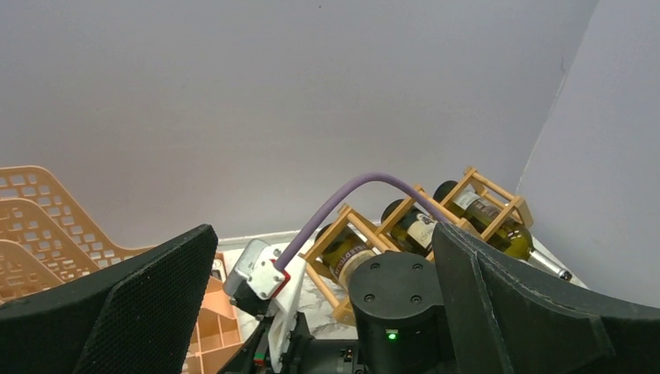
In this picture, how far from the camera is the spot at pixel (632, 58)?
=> ~74.4 cm
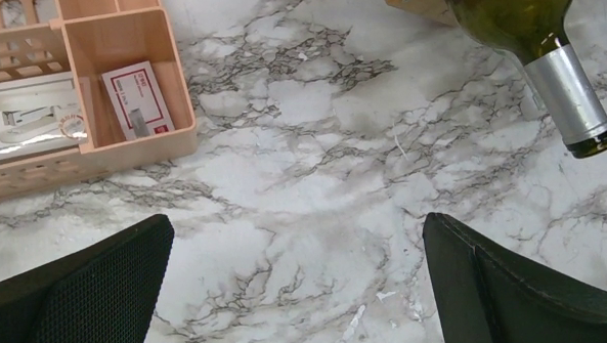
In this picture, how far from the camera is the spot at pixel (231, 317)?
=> ~35.7 cm
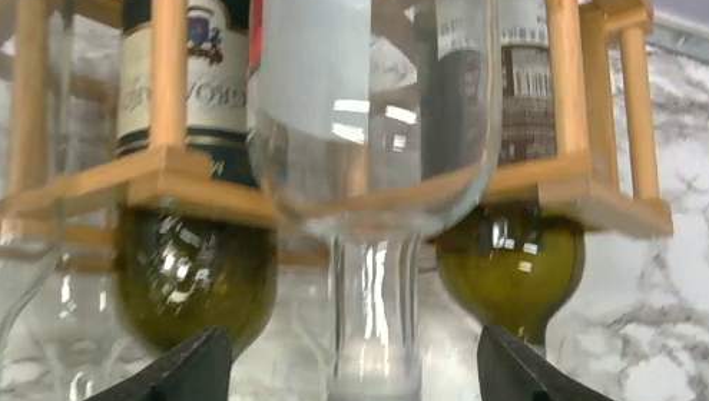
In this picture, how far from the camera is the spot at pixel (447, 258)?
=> ~31.4 cm
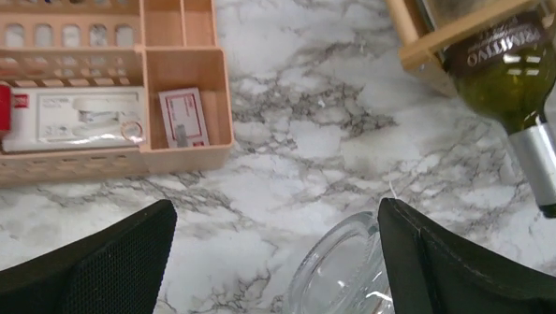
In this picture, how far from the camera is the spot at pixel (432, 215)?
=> ~43.4 cm
